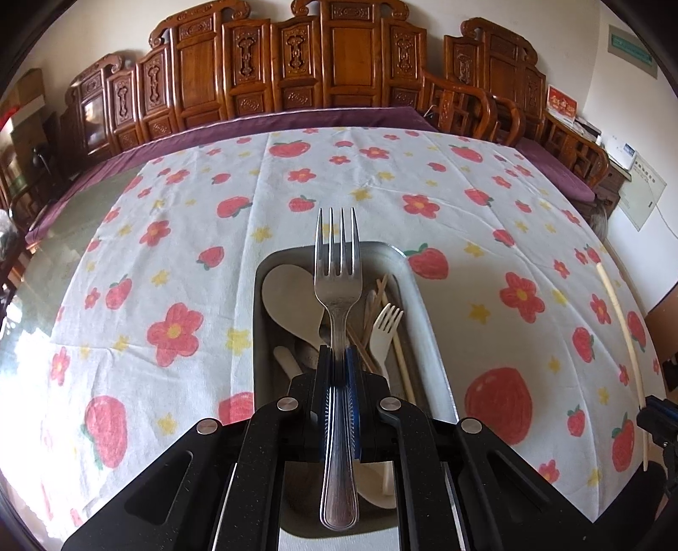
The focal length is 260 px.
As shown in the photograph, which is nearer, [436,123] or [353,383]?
[353,383]

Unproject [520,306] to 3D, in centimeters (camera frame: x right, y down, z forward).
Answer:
(20.6, 2.0, 24.3)

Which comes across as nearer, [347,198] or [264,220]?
[264,220]

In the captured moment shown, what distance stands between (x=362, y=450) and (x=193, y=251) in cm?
29.8

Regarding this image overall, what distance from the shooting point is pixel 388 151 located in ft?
1.438

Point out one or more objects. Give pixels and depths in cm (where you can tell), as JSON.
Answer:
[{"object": "chopstick", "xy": [629, 346]}, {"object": "grey metal tin", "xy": [418, 315], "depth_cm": 18.7}, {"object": "strawberry-and-flower tablecloth", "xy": [170, 254], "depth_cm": 27.9}, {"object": "pale plastic fork", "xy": [384, 335], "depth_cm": 20.8}, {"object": "metal fork", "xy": [337, 271], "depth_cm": 14.9}, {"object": "pale spoon", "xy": [288, 297], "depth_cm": 20.9}]

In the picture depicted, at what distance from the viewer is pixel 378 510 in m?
0.136

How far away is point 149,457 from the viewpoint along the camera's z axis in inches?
5.71

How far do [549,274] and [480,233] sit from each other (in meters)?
0.121

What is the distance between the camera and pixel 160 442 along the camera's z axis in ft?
0.511

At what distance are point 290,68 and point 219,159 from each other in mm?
792

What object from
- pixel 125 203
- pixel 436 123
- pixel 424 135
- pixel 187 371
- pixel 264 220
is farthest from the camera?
pixel 436 123

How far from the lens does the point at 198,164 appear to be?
42.1 centimetres

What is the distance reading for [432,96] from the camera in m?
0.833

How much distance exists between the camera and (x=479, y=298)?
0.816ft

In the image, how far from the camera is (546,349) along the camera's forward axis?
21.1cm

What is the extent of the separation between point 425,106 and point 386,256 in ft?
3.686

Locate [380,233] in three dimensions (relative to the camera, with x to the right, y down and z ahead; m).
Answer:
(0.049, -0.064, 0.300)
